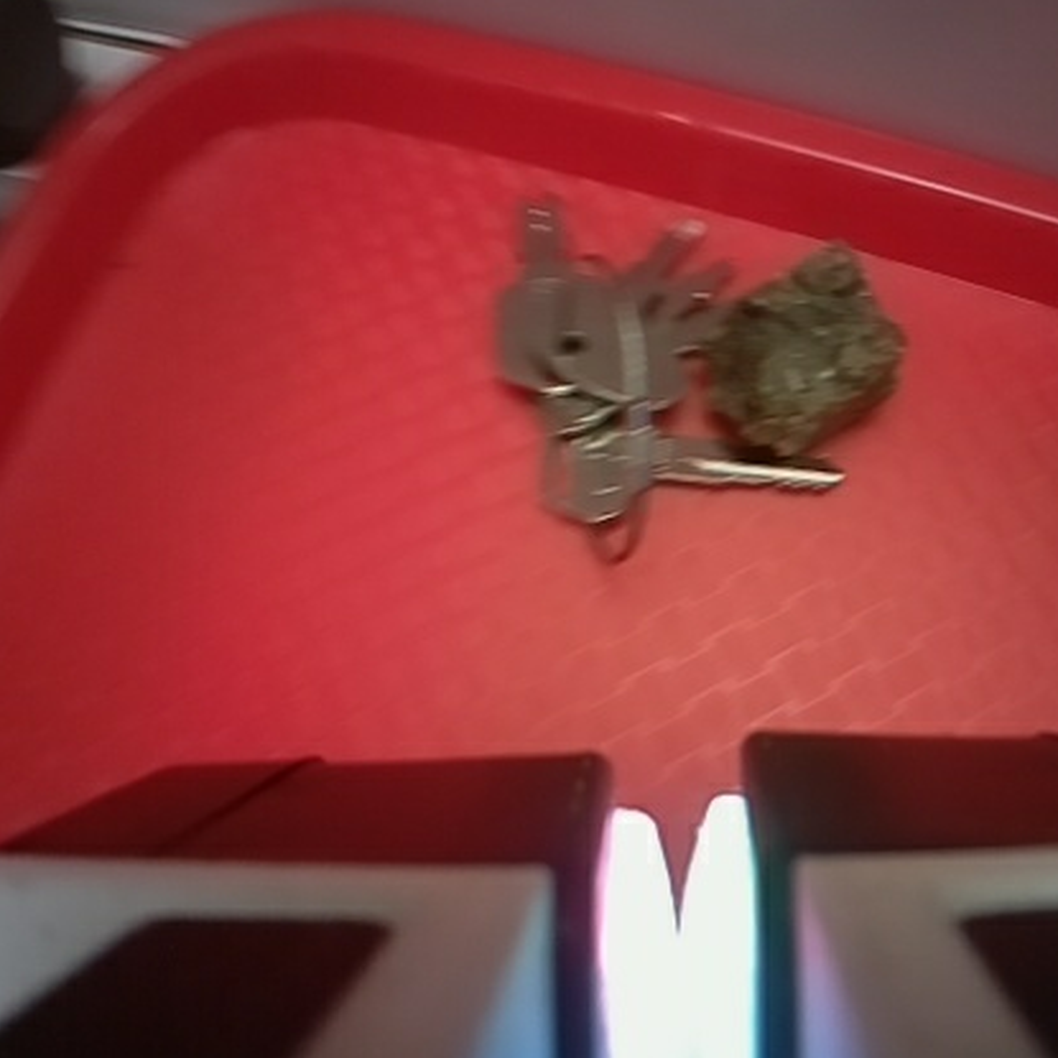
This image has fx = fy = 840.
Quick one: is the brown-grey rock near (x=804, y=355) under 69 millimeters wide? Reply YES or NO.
YES.

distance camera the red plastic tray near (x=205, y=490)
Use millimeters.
163

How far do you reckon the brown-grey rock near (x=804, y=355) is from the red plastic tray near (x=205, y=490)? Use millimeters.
118

